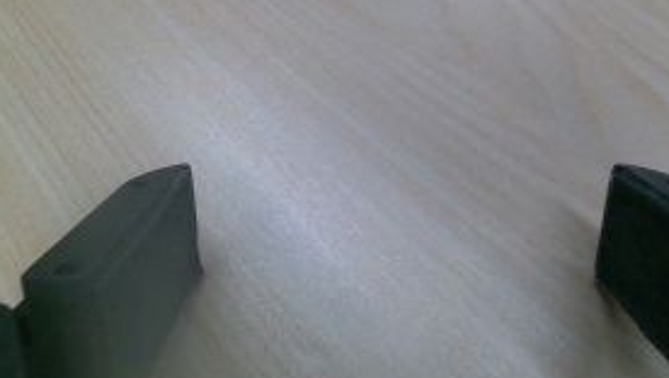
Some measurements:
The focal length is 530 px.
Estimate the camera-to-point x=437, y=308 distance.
101 mm
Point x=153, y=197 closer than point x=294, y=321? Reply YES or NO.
YES
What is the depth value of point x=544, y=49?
127 mm
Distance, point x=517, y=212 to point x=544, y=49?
45 mm
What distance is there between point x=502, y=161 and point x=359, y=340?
49 mm
